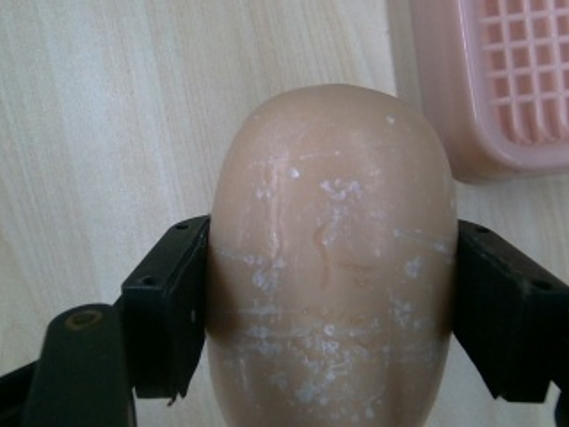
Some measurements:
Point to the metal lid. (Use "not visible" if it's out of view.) not visible
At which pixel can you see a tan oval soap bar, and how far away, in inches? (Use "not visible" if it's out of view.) <331, 258>, 2.6 inches
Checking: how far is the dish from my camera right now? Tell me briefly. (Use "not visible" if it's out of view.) In this image, the depth of the dish is roughly 5.5 inches.
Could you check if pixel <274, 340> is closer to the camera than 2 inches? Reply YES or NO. NO
